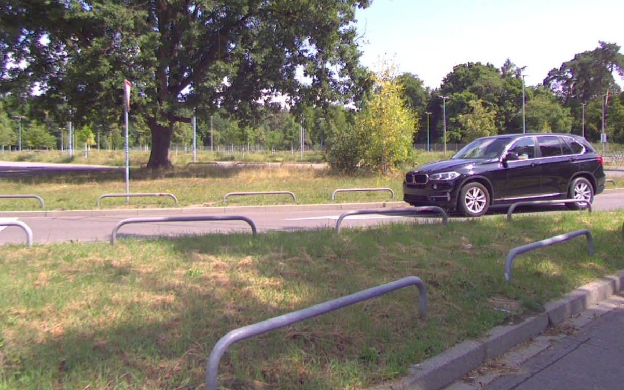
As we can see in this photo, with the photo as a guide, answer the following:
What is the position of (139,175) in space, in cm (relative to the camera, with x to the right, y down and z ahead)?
(-733, -80, 2160)

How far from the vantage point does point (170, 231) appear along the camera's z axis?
8748 mm

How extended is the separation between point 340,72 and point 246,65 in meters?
4.85

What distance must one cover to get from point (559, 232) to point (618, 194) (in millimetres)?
10208

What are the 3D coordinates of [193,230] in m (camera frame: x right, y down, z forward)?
(-2.03, 0.57, 8.79)

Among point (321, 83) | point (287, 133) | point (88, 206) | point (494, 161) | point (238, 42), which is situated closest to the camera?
point (494, 161)

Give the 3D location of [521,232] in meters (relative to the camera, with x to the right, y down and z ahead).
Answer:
(2.82, 0.47, 7.20)

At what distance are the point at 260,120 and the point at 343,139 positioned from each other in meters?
3.68

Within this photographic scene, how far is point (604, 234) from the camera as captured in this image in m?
7.16

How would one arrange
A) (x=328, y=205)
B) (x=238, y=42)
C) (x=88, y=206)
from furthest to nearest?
(x=238, y=42) → (x=328, y=205) → (x=88, y=206)

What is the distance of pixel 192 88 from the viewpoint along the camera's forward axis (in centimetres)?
2887

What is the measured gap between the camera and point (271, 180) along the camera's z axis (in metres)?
19.3

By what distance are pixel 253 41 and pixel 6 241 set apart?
528 inches

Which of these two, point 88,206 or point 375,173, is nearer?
point 88,206

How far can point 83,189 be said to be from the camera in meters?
16.4

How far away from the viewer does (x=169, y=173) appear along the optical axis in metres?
22.6

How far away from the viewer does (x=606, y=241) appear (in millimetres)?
6765

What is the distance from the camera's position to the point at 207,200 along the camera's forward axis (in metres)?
13.3

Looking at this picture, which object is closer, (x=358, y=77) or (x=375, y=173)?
(x=375, y=173)

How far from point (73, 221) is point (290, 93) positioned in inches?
722

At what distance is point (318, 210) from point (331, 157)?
12923 mm

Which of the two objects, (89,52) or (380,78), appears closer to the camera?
(89,52)

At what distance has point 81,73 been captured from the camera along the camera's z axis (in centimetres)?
1811
